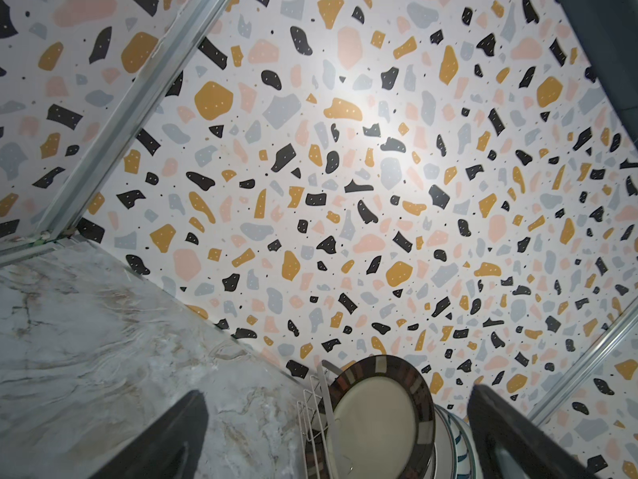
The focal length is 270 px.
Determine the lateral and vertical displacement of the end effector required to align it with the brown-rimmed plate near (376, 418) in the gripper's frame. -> right by 6.8 cm, down by 36.0 cm
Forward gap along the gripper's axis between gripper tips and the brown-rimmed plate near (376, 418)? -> 22.5 cm
